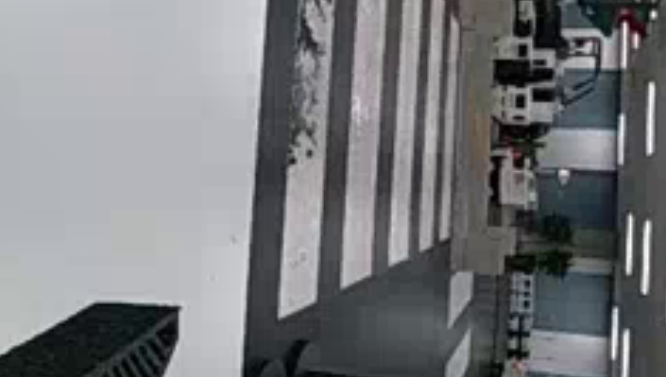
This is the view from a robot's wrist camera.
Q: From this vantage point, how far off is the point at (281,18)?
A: 237.1 cm
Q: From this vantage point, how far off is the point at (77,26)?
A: 40.2 cm
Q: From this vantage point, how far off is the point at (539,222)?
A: 1362.0 cm
